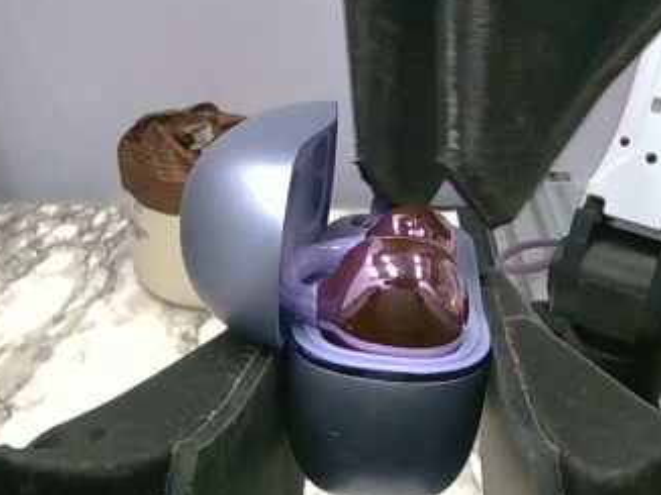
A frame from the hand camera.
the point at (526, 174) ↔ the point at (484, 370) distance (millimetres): 28
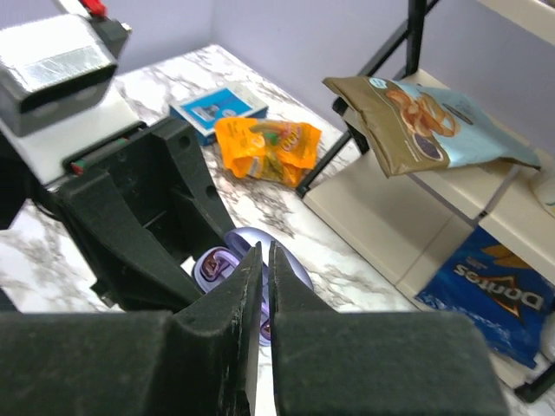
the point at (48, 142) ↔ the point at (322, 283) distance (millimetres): 484
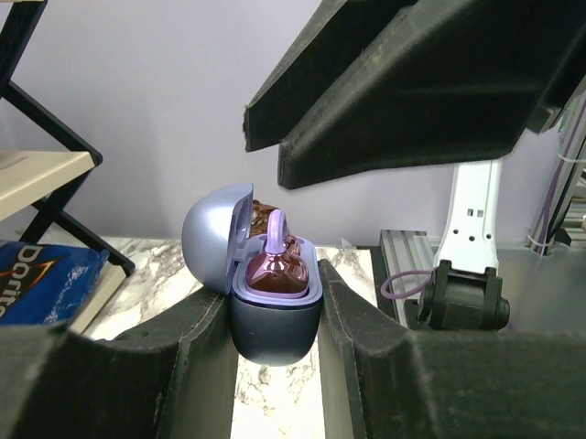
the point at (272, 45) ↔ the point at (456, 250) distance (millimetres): 425
